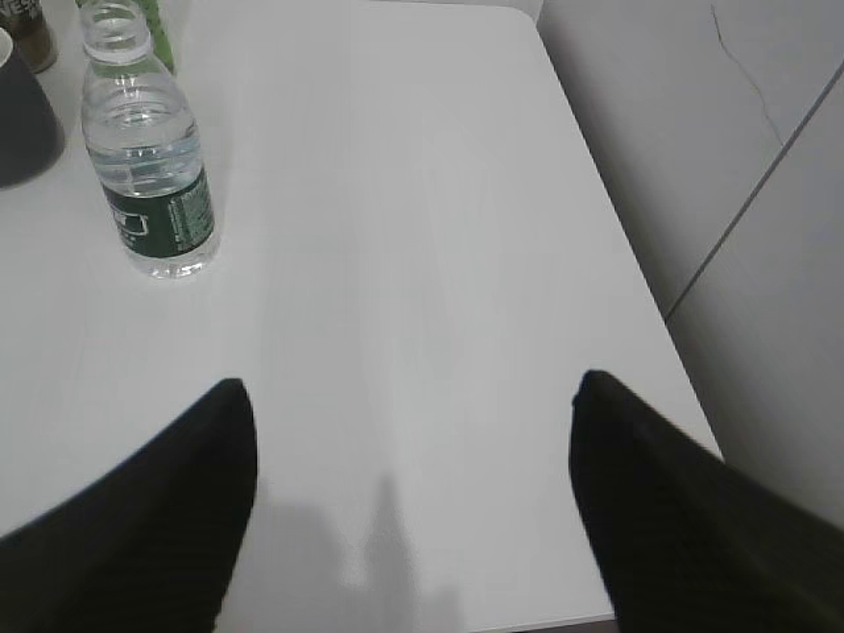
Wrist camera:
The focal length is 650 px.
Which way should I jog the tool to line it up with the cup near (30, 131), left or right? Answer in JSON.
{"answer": "left"}
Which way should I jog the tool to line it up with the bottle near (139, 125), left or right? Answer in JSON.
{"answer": "left"}
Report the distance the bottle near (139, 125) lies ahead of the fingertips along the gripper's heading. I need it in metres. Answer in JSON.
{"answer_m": 0.243}
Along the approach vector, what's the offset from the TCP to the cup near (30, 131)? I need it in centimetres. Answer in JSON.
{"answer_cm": 34.9}
